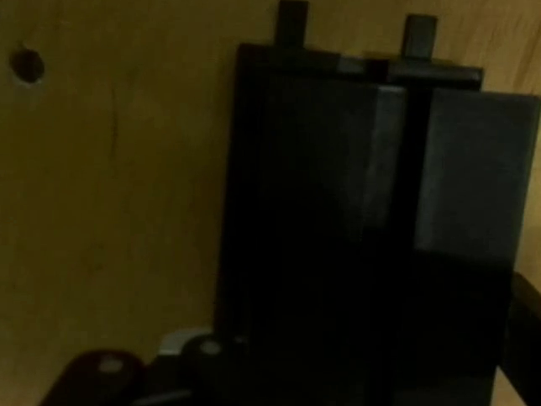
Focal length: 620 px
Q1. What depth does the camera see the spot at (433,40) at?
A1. 17.2 centimeters

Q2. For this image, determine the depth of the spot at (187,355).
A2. 11.7 centimeters

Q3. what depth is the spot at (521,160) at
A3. 14.9 centimeters

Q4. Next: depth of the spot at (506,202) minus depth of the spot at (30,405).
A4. -3.5 centimeters

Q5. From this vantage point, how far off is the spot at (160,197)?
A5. 17.5 centimeters

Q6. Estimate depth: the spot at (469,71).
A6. 16.8 centimeters

